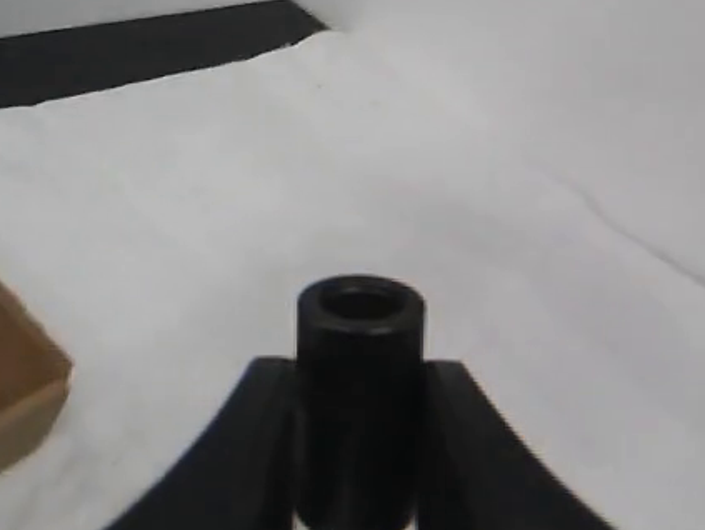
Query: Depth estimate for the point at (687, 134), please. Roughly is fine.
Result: About 66 centimeters from the camera.
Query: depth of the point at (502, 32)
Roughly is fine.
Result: It's 71 centimeters away.
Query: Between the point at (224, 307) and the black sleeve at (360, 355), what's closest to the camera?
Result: the black sleeve at (360, 355)
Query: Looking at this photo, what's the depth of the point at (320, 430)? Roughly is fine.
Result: Estimated at 11 centimeters.
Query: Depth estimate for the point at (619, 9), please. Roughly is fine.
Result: Somewhere near 65 centimeters.
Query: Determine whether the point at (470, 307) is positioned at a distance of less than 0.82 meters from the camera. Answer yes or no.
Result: yes
